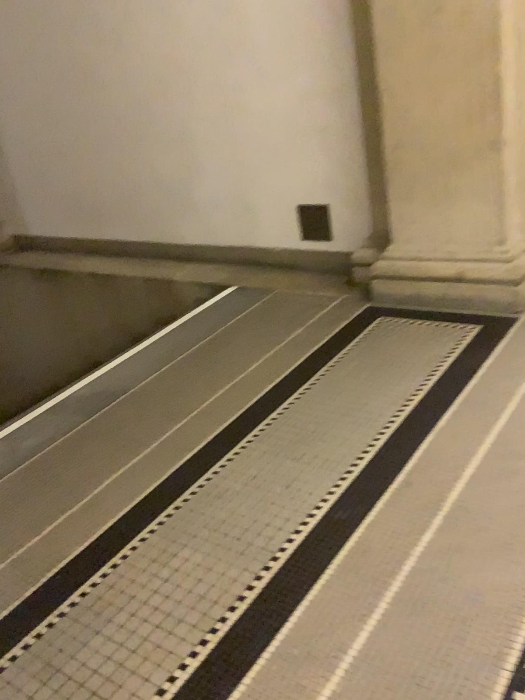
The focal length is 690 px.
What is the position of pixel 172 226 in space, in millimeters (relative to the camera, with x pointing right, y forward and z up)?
(-599, 4595, 820)

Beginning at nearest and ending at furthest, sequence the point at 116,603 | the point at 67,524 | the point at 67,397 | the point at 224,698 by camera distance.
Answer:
1. the point at 224,698
2. the point at 116,603
3. the point at 67,524
4. the point at 67,397

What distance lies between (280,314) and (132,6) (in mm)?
2041

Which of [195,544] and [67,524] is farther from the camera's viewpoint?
[67,524]

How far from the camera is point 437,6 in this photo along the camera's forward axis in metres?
2.77

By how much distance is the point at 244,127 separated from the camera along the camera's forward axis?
3.92 metres

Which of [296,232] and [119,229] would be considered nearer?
[296,232]

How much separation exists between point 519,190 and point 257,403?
149 centimetres

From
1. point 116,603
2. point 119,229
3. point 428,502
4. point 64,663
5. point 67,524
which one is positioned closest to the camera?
point 64,663

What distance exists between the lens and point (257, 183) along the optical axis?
13.3ft

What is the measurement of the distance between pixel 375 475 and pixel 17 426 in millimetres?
1569

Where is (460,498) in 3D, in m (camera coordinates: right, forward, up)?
(0.58, 2.02, -0.43)

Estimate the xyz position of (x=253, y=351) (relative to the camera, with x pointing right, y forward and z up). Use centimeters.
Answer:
(-4, 318, -1)

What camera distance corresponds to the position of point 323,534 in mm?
1985

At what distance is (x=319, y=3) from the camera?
3321 millimetres

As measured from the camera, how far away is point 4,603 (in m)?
1.95

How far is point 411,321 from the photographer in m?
3.19

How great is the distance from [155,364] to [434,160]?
5.12 ft

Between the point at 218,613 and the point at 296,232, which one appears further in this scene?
the point at 296,232

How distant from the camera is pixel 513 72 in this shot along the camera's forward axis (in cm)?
280

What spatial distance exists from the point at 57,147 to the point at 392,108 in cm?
276

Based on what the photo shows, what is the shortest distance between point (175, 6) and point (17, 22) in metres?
1.40

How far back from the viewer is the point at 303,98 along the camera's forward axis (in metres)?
3.61
